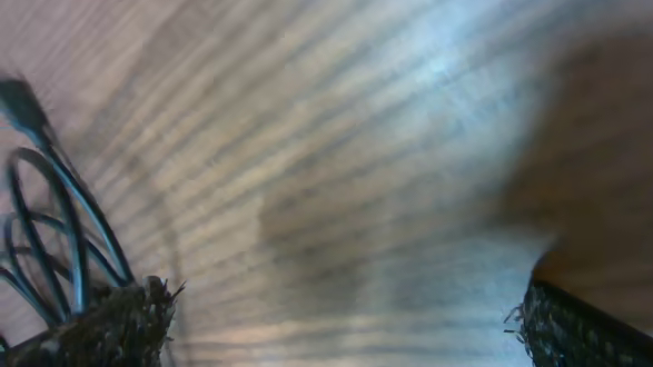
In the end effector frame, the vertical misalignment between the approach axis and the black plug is 2.5 cm up.
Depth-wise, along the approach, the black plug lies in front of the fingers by 9.6 cm.
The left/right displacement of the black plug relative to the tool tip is 16.1 cm left.
